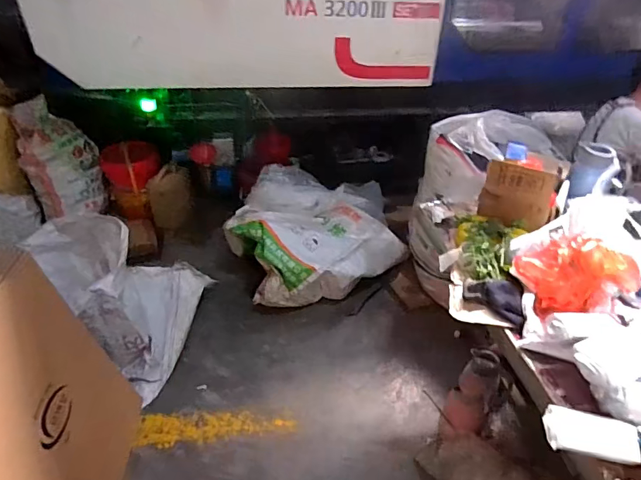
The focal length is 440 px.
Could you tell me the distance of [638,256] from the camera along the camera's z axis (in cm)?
115.1

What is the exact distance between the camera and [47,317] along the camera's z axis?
129.9 centimetres

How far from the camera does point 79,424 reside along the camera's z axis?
4.398ft

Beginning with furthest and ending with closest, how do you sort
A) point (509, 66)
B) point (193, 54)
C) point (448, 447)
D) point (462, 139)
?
1. point (509, 66)
2. point (193, 54)
3. point (462, 139)
4. point (448, 447)

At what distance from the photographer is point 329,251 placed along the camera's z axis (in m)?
2.103

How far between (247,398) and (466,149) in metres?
1.336

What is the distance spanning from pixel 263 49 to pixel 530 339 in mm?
1736

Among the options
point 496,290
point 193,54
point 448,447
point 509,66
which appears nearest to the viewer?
point 496,290

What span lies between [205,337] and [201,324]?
69 mm

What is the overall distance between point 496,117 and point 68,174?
230.8 cm

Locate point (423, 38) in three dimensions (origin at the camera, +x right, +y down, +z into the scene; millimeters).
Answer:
(473, -923, 2013)

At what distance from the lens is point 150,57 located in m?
2.125

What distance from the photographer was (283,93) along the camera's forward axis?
2.597 metres

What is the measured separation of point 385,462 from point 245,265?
1292 mm

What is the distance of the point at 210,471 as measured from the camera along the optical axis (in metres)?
1.484

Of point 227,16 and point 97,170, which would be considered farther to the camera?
point 97,170

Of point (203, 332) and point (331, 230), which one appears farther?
point (331, 230)

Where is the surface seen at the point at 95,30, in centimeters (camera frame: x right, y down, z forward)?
(-99.0, -92.7, 197.8)

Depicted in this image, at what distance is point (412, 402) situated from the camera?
67.72 inches

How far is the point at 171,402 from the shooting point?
5.678ft

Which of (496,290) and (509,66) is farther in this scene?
(509,66)

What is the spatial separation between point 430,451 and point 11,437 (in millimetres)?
1254

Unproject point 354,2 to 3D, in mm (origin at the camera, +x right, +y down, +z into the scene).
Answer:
(151, -1037, 1930)
